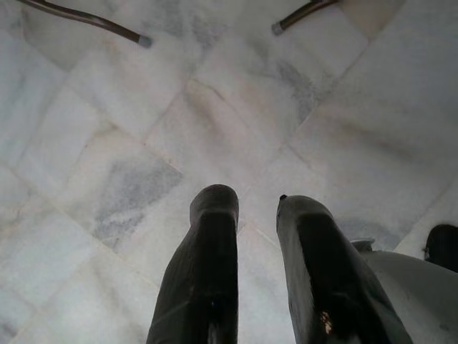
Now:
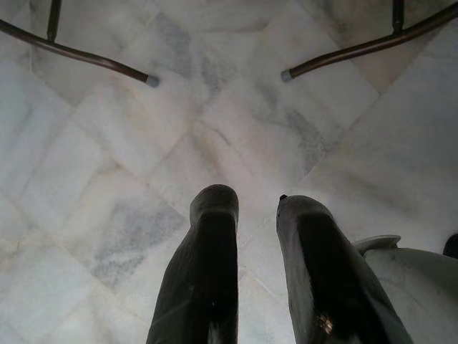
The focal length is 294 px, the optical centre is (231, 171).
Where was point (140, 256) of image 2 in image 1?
[140, 215]
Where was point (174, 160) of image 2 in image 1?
[169, 118]
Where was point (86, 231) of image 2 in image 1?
[85, 193]
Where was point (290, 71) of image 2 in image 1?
[280, 23]
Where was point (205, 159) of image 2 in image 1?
[200, 115]
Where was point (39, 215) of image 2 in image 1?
[37, 181]
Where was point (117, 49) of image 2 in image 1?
[108, 13]
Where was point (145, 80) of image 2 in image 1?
[137, 40]
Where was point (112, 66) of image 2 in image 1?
[104, 24]
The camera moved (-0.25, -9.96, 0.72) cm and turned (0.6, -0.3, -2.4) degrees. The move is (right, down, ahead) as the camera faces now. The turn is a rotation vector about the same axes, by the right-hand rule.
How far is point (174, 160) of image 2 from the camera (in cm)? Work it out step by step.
Same point in image 1: (169, 118)
Lens distortion: small
Without the rotation = (169, 118) rotated by (-0.6, 0.3, 2.4) degrees = (173, 119)
Parallax in y = 119 - 160 = -41 px
Pixels from centre = 119 - 171 = -52 px
Depth = (focal length * move down - pixels from centre * move ahead) / parallax = (294 * (-9.96) - (-52) * 0.72) / (-41) = (-2928.24 - (-37.44)) / (-41) = -2890.8 / (-41) = 70.5 cm
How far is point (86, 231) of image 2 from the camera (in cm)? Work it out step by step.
Same point in image 1: (85, 193)
Lens distortion: small
Without the rotation = (85, 193) rotated by (-0.6, 0.3, 2.4) degrees = (86, 190)
Parallax in y = 190 - 231 = -41 px
Pixels from centre = 190 - 171 = 19 px
Depth = (focal length * move down - pixels from centre * move ahead) / parallax = (294 * (-9.96) - 19 * 0.72) / (-41) = (-2928.24 - 13.68) / (-41) = -2941.92 / (-41) = 71.8 cm
